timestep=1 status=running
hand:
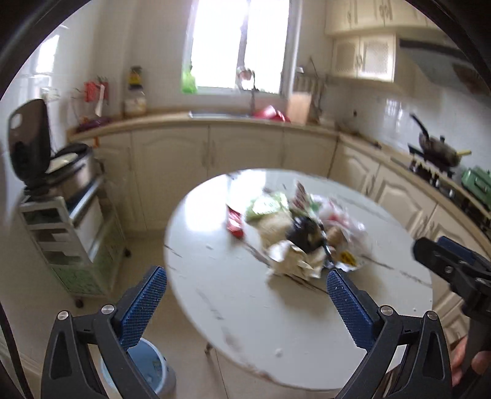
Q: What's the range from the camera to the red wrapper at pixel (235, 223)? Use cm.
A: Maybe 36.3 centimetres.
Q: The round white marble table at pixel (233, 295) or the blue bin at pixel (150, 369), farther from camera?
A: Probably the blue bin.
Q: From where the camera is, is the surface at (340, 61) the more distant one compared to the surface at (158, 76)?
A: yes
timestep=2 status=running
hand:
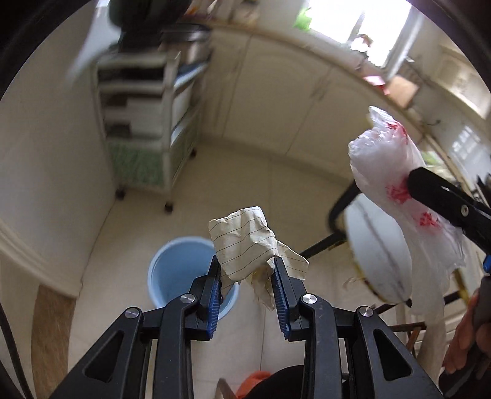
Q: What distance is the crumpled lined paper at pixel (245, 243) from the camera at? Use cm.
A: The crumpled lined paper at pixel (245, 243) sits about 11.2 centimetres away.
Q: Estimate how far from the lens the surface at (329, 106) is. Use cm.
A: Around 92.8 centimetres.
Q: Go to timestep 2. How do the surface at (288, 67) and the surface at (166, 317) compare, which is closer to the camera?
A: The surface at (166, 317), by the look of it.
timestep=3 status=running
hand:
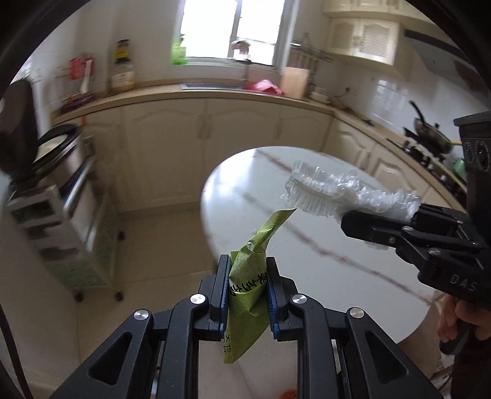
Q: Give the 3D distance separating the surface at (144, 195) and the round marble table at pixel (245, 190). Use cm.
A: Somewhere around 88.0 centimetres.
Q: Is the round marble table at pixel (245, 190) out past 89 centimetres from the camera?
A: no
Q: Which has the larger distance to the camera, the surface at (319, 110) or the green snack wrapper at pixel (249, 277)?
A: It would be the surface at (319, 110).
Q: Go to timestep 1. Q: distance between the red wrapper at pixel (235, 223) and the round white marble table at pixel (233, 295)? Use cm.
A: It's about 15.3 centimetres.
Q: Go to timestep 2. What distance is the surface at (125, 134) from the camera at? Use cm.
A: Estimated at 60.8 centimetres.
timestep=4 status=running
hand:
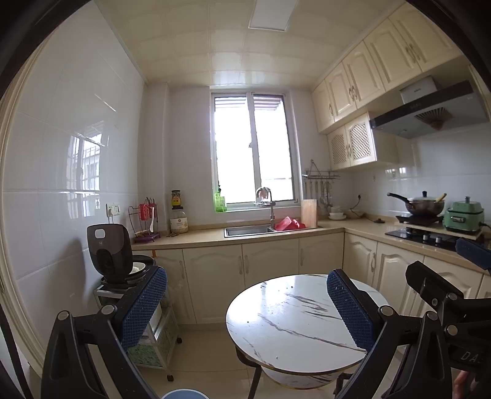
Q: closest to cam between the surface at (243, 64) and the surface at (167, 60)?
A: The surface at (167, 60) is closer.
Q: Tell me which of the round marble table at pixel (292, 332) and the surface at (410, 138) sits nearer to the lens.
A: I'd say the round marble table at pixel (292, 332).
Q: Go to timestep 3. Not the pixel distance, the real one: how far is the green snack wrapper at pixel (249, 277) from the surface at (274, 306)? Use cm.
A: Around 2.1 centimetres, point to point.
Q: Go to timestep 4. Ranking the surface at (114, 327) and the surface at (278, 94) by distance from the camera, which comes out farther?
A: The more distant is the surface at (278, 94).
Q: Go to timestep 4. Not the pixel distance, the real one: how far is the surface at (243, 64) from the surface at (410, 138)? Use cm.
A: That's roughly 177.6 centimetres.
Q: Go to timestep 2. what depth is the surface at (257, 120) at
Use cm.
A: Depth: 106.8 centimetres.
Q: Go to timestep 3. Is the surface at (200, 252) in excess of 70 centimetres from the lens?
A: yes
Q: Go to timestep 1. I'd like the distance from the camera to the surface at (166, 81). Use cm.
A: 112.8 centimetres.
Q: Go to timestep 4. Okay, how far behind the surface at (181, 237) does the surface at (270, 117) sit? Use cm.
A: It's 61.1 centimetres farther away.
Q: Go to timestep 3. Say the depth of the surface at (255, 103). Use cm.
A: The depth is 89.2 centimetres.
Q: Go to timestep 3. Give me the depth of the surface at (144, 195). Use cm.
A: 101.7 centimetres from the camera.
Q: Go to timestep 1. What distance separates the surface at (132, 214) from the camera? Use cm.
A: Close to 109.6 centimetres.
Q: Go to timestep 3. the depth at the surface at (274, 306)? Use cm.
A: Somewhere near 7.7 centimetres.
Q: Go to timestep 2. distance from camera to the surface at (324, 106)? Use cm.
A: It's roughly 93.6 centimetres from the lens.
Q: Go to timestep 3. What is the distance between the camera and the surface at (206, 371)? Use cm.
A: The surface at (206, 371) sits about 65.1 centimetres away.
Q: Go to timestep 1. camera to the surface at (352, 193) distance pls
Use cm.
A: About 55.9 centimetres.
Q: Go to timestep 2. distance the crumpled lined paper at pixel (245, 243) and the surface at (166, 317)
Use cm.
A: It's about 6.1 centimetres.
